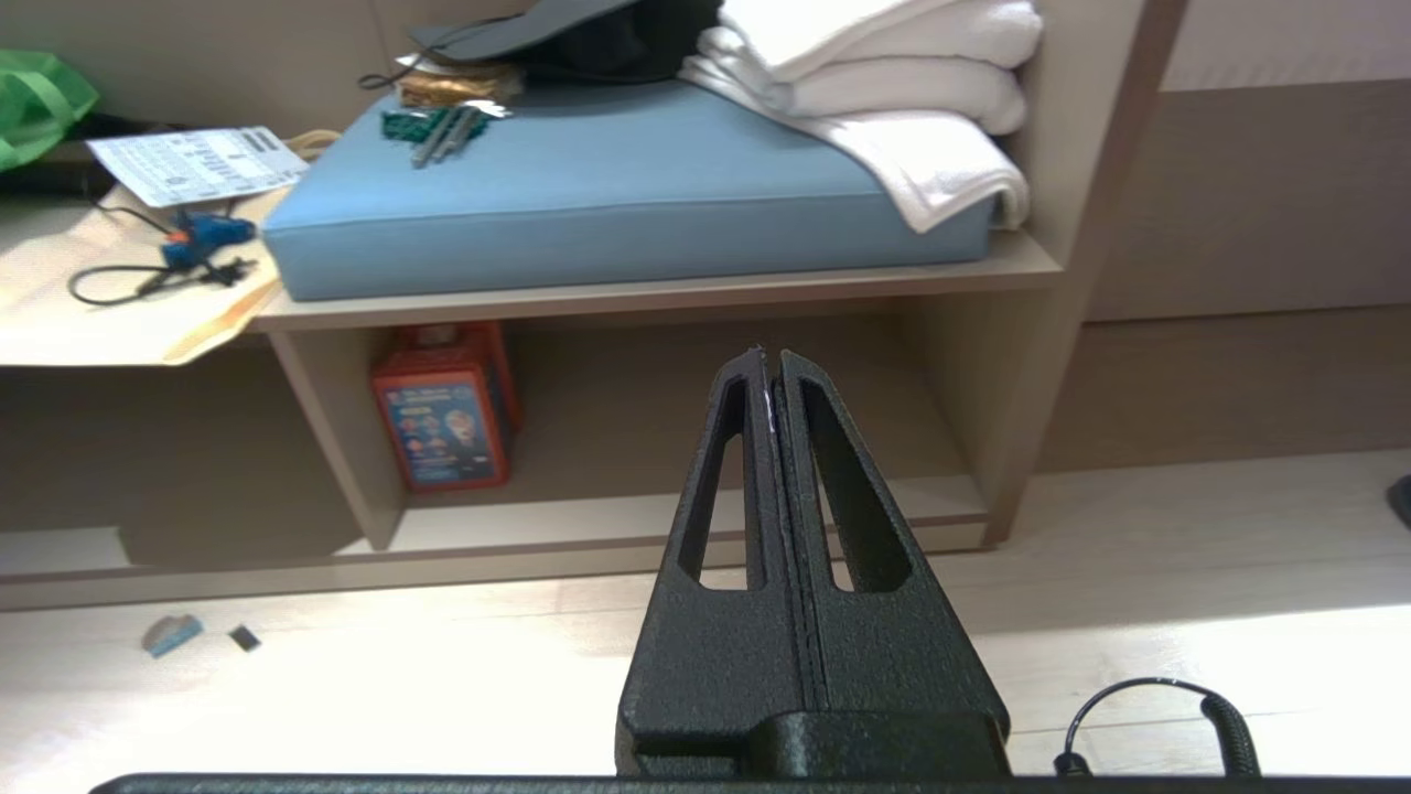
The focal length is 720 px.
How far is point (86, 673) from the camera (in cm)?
86.2
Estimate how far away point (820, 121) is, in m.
0.738
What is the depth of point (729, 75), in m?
0.847
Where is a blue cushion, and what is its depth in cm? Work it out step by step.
Location: (634, 183)
Edge pixels: (281, 203), (862, 168)
Span in the image = sqrt((862 - 281)**2 + (203 - 168)**2) = 582 px
Real span ~ 56.2 cm
Depth = focal length * real span / span in the image = 720 * 56.2 / 582 = 69.5 cm
